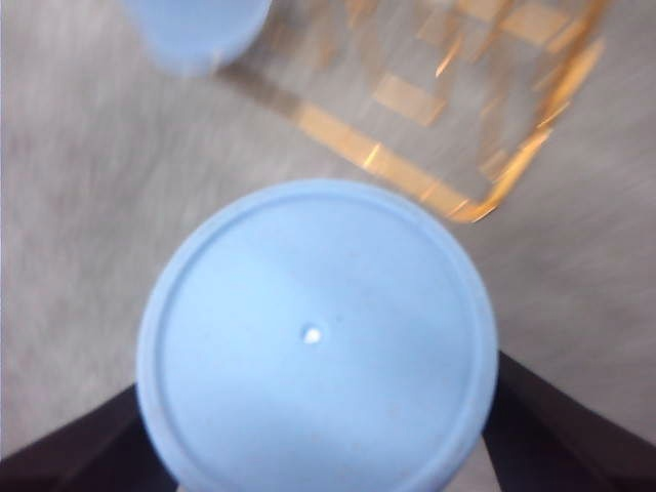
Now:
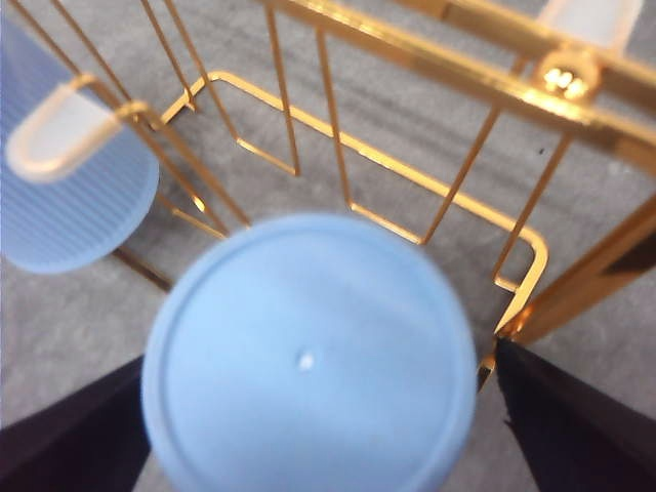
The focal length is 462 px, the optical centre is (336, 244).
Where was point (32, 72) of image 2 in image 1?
out of view
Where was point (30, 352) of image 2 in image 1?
[168, 156]
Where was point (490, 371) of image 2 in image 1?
on the gripper
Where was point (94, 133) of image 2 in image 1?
out of view
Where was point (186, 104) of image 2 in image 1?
out of view
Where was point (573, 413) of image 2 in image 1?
on the gripper
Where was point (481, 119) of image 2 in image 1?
out of view
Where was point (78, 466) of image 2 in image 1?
on the gripper
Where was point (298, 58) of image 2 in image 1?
out of view
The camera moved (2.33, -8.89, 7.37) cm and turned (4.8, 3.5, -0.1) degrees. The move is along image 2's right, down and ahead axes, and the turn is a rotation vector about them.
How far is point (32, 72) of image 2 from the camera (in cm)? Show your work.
Match in image 1: out of view, so can't triangulate
Estimated depth ≈ 15.5 cm
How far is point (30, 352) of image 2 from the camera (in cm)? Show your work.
Match in image 1: (168, 156)
Lens distortion: small
Without the rotation = (168, 156) rotated by (-4.8, -3.5, 0.1) degrees = (138, 194)
Shift in y = 194 − 352 = -158 px
Pixels from centre = 194 − 244 = -50 px
Depth = (focal length × move down − pixels from centre × move ahead) ÷ shift = (462 × (-8.89) − (-50) × 7.37) ÷ (-158) = (-4107.18 − (-368.5)) ÷ (-158) = -3738.68 ÷ (-158) = 23.7 cm
